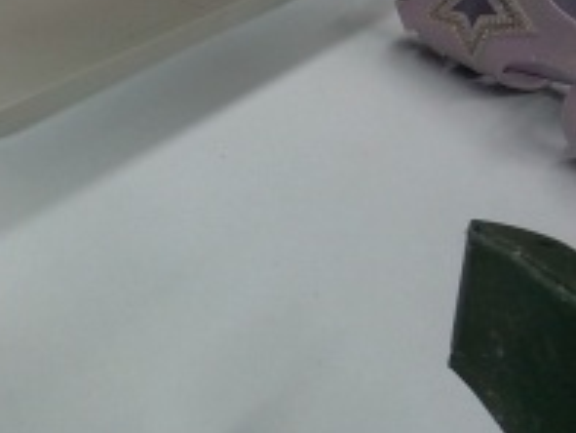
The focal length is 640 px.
distance camera to the surface at (247, 30) = 32.4 cm
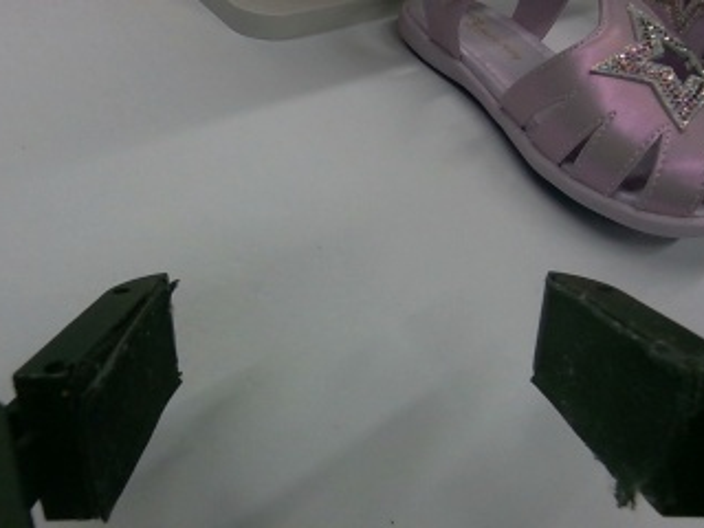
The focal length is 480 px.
distance camera to the surface at (639, 260) = 17.3 cm
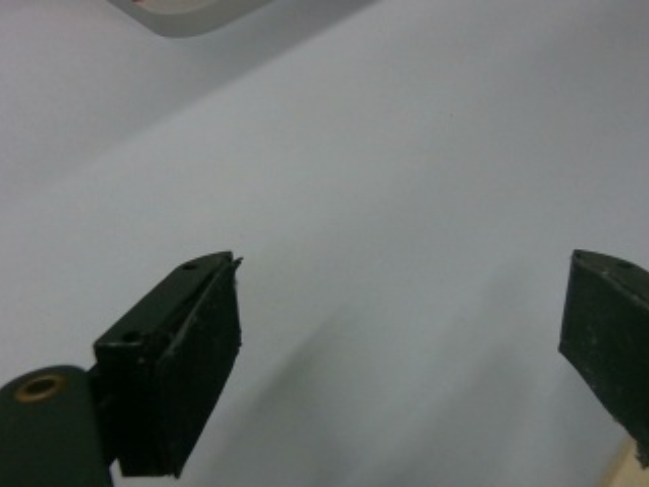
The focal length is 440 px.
distance camera to the surface at (218, 394) = 8.7 cm
